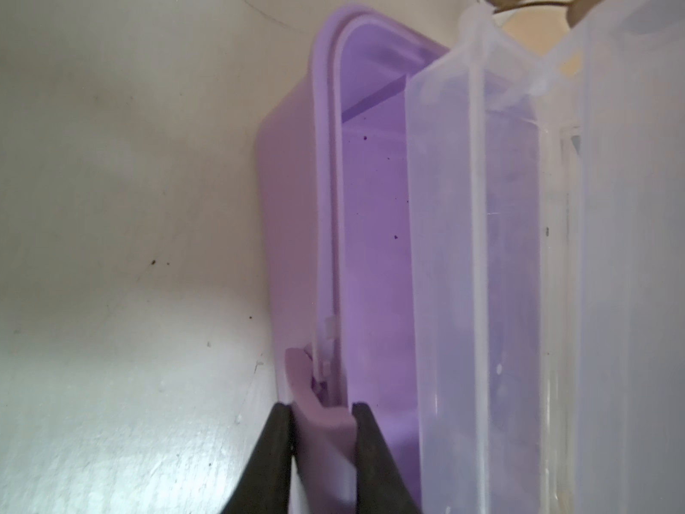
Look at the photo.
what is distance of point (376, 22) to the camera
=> 9 centimetres
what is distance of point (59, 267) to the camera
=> 10 centimetres
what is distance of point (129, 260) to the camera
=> 11 centimetres
